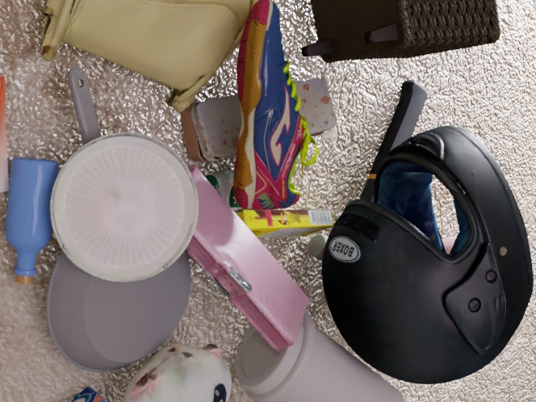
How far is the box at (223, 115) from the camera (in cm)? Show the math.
Edge pixels: (182, 136), (333, 107)
Actual span across the view ≈ 19.7 cm
Span in pixels = √((333 − 182)² + (136 − 107)²) = 154 px
Focal length ≈ 740 px
Depth = focal length × actual span / span in pixels = 740 × 19.7 / 154 = 94.7 cm
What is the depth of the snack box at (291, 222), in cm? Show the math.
Edge pixels: (244, 223), (333, 223)
Actual span across the view ≈ 11.7 cm
Span in pixels = 333 − 244 = 89 px
Depth = focal length × actual span / span in pixels = 740 × 11.7 / 89 = 97.3 cm
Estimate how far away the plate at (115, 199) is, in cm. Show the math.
Edge pixels: (49, 207), (199, 207)
Actual span across the view ≈ 15.7 cm
Span in pixels = 199 − 49 = 150 px
Depth = focal length × actual span / span in pixels = 740 × 15.7 / 150 = 77.5 cm
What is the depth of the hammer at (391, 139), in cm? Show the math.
Edge pixels: (421, 86), (318, 259)
Actual span across the view ≈ 29.9 cm
Span in pixels = √((421 − 318)² + (259 − 86)²) = 201 px
Depth = focal length × actual span / span in pixels = 740 × 29.9 / 201 = 110.1 cm
